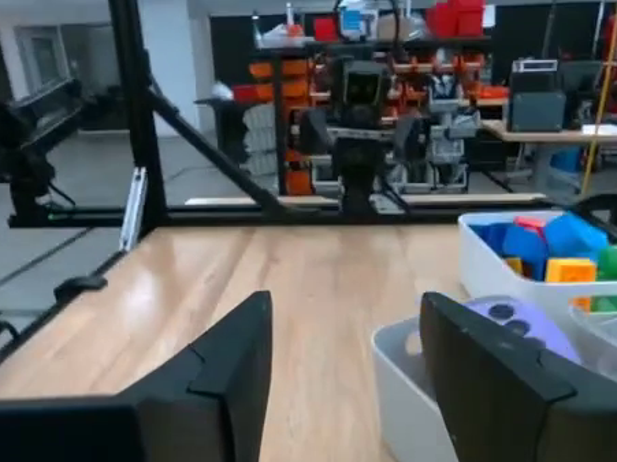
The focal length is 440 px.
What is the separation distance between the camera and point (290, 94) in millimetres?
2664

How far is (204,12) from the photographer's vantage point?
186.08 inches

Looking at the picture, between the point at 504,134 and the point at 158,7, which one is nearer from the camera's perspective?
the point at 504,134

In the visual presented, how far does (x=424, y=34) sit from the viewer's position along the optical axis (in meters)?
2.189

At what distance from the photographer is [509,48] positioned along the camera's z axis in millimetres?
4493

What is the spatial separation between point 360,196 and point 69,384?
514mm

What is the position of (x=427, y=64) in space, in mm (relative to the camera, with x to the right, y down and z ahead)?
(589, -822, 2185)

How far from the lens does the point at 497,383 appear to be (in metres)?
0.071

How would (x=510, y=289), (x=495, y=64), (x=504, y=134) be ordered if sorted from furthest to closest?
(x=495, y=64) → (x=504, y=134) → (x=510, y=289)

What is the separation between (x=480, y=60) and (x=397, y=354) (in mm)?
2210

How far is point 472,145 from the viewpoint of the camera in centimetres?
234.3

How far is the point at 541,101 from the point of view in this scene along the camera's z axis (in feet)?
7.222

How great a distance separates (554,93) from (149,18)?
4.323 metres

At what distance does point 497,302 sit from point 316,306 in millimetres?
231

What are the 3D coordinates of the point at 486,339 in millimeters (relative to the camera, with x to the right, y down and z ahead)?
(31, 19, 78)

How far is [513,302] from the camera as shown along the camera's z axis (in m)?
0.304

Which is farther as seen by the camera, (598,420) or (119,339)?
(119,339)

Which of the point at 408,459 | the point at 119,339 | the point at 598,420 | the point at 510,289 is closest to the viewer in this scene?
the point at 598,420

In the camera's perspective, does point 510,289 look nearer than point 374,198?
Yes

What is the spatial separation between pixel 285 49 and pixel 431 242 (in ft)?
7.142

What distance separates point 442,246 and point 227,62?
4622 millimetres

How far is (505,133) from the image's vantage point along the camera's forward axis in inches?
88.50

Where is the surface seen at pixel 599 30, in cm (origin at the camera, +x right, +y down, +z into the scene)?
(287.5, -197.8, 433.2)
